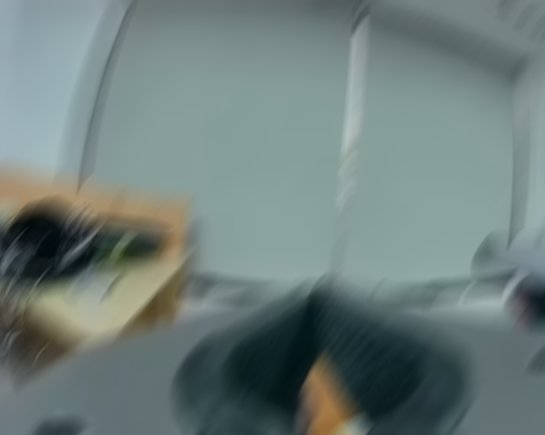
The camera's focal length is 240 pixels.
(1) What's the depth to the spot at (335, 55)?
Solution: 141cm
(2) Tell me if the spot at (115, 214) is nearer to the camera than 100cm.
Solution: No
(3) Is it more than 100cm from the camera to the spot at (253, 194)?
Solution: Yes
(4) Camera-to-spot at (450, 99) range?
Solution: 146cm
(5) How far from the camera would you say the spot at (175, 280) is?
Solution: 132cm
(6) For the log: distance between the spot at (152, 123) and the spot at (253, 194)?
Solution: 82cm
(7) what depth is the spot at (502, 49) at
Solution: 134cm
